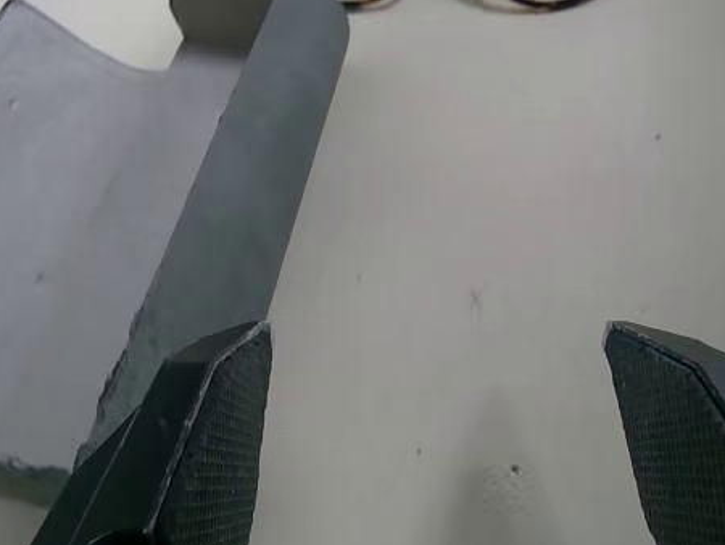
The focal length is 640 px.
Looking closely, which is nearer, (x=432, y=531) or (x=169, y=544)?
(x=169, y=544)

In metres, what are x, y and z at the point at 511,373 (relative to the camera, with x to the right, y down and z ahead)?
(0.034, 0.023, 0.145)

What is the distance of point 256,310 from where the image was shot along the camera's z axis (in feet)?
0.477

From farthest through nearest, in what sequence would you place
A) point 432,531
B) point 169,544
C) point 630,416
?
1. point 432,531
2. point 630,416
3. point 169,544

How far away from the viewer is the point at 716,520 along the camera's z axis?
0.067 meters

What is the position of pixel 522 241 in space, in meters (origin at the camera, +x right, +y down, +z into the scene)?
(0.042, -0.008, 0.164)

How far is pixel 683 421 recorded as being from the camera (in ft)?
0.245

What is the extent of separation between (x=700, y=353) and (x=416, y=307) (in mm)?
88

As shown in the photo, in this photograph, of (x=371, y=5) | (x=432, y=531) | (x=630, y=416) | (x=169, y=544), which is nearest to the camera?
(x=169, y=544)

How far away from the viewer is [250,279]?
0.144 m

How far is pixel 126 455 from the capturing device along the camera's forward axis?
6.5 centimetres

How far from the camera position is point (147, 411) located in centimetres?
7.1

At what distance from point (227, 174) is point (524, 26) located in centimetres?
12.2

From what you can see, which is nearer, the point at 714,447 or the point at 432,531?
the point at 714,447

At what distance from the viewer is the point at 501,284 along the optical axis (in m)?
0.158

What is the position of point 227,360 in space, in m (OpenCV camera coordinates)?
(-0.017, 0.011, 0.082)

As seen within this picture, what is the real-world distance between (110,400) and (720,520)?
0.297 ft

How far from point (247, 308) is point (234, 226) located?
0.018 m

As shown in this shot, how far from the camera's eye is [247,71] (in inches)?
6.34

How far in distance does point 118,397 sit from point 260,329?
2.8 centimetres

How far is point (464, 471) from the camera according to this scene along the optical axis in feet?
0.444

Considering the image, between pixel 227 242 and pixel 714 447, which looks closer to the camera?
pixel 714 447

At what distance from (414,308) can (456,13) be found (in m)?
0.117
